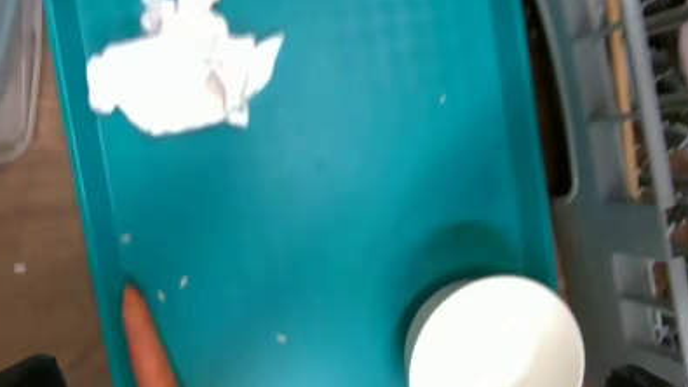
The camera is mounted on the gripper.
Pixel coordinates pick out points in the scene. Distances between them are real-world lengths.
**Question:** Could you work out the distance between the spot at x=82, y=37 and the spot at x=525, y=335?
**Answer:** 335 millimetres

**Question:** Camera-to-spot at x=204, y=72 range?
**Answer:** 329 millimetres

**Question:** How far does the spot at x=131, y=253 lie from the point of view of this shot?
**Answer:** 357 millimetres

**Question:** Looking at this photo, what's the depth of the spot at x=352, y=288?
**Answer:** 385 millimetres

